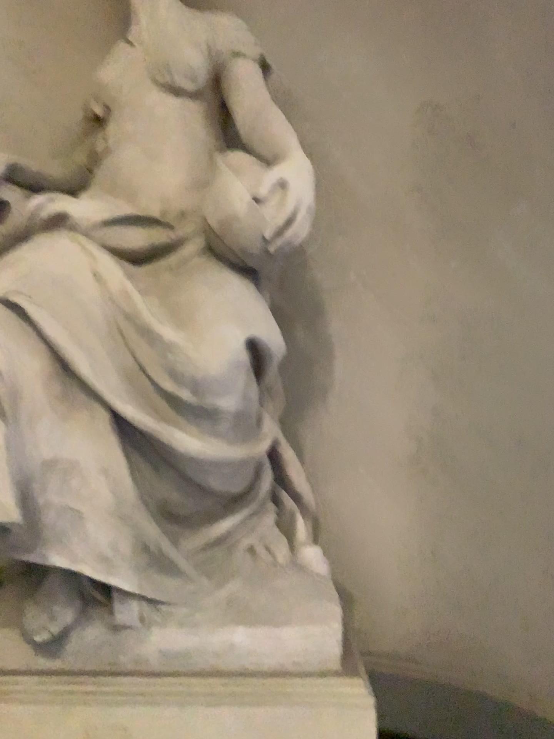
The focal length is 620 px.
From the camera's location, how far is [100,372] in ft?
5.77

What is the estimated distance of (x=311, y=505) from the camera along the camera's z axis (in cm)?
270

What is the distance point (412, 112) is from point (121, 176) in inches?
54.4

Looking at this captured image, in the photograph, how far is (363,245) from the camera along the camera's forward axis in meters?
2.92

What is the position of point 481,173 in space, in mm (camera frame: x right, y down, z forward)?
(848, -807, 2566)

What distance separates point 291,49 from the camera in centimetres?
319

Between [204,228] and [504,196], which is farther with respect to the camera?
[504,196]

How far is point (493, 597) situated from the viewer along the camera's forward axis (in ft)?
7.91

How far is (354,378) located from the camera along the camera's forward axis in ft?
9.43

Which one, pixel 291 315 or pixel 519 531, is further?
pixel 291 315

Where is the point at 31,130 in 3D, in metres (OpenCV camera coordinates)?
(-1.22, -1.18, 3.06)

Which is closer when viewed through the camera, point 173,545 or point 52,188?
point 173,545

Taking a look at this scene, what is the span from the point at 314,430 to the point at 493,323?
95 centimetres

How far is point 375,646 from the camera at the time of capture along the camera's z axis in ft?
8.94

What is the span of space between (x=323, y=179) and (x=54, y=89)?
1434mm

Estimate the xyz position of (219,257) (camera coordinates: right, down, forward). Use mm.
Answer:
(-200, -375, 2096)

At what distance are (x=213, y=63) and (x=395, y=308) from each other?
1.31 m

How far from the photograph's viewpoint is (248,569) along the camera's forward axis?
7.07 ft

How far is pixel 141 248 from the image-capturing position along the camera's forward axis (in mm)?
2102

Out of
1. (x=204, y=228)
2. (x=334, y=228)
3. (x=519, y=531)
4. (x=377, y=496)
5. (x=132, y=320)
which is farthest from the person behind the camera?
(x=334, y=228)

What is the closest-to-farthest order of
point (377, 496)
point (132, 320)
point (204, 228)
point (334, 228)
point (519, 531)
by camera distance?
point (132, 320) → point (204, 228) → point (519, 531) → point (377, 496) → point (334, 228)

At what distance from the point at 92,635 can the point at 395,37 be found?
2.85 metres

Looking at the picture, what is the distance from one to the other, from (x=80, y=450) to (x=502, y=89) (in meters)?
2.15
